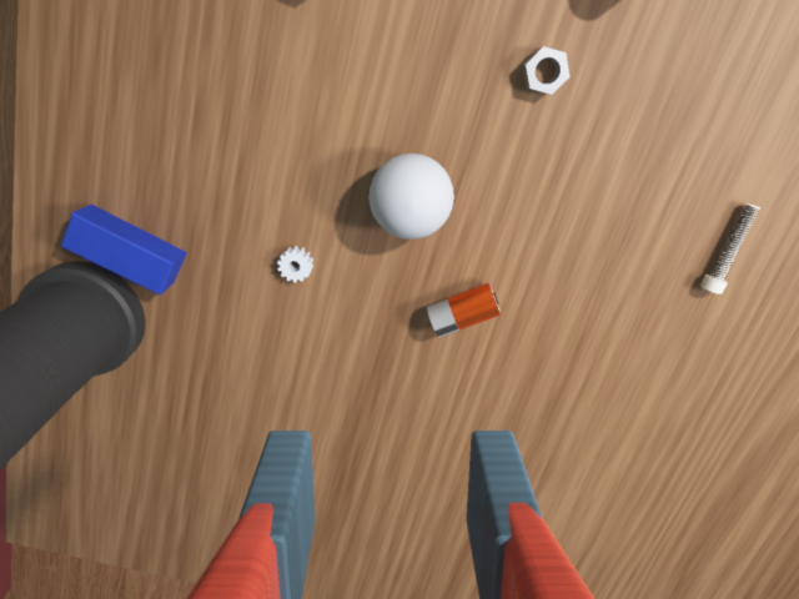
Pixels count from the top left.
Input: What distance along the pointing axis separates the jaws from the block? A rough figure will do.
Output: ~31 cm
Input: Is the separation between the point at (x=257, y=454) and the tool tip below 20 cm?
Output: no
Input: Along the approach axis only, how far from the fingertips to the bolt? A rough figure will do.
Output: ~31 cm
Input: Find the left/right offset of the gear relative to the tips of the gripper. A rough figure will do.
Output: left 7 cm
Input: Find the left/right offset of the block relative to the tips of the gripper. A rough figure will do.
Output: left 19 cm
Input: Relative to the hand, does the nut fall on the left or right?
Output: right
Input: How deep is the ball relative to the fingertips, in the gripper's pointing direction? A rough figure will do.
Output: ~27 cm
